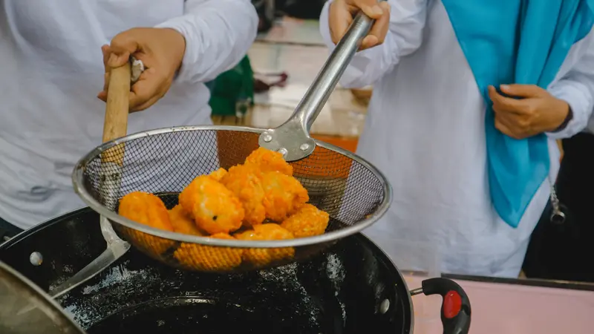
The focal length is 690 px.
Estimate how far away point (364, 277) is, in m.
0.641
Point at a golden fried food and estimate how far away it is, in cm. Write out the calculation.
Position in the image: (209, 256)
Edges: (173, 255), (241, 255)
Size in pixels = 241 - 173 = 68 px
Actual size ≈ 5.6 cm
Depth = focal length · actual size / size in pixels = 690 · 5.6 / 68 = 56.8 cm
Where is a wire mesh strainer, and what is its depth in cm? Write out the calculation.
Position in the image: (229, 150)
Edges: (77, 192), (369, 163)
Size in pixels = √((369 - 77)² + (192 - 163)²) = 293 px
Actual size ≈ 28.2 cm
Depth = focal length · actual size / size in pixels = 690 · 28.2 / 293 = 66.4 cm
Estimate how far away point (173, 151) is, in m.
0.720
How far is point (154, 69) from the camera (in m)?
0.698
